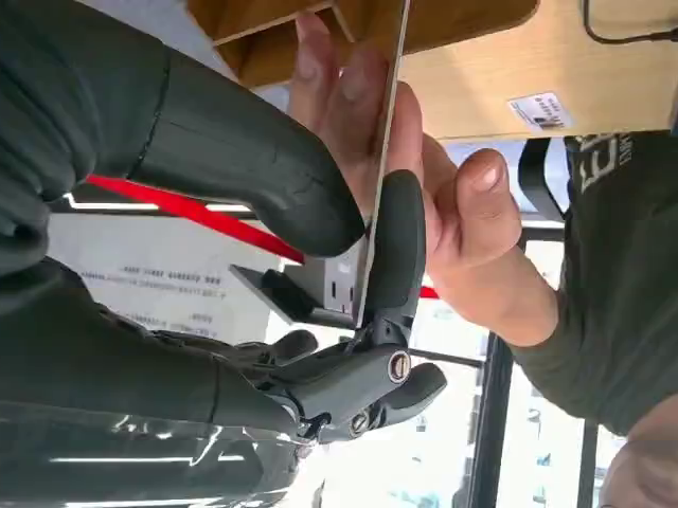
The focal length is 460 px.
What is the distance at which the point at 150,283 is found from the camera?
3.71m

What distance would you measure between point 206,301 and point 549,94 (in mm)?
3259

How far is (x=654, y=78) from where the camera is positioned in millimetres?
421

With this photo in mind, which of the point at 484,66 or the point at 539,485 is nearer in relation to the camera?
the point at 484,66

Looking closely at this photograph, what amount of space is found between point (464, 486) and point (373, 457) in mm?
726

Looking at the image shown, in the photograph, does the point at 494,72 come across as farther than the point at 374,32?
Yes

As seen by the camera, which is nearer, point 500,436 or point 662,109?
point 662,109

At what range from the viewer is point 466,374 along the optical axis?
337.7 centimetres

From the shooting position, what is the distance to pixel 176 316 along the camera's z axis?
3535mm

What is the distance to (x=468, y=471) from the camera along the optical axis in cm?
319.1

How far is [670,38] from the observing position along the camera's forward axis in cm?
35.4

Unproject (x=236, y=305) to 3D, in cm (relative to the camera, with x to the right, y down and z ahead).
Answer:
(-73.0, 37.0, 334.7)

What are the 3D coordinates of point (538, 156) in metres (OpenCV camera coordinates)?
(0.413, -0.203, 0.924)

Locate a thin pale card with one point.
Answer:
[384,127]

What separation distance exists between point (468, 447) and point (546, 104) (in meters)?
3.24

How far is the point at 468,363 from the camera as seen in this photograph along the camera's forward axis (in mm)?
3392

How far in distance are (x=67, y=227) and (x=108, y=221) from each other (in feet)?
1.66

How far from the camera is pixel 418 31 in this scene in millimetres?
231
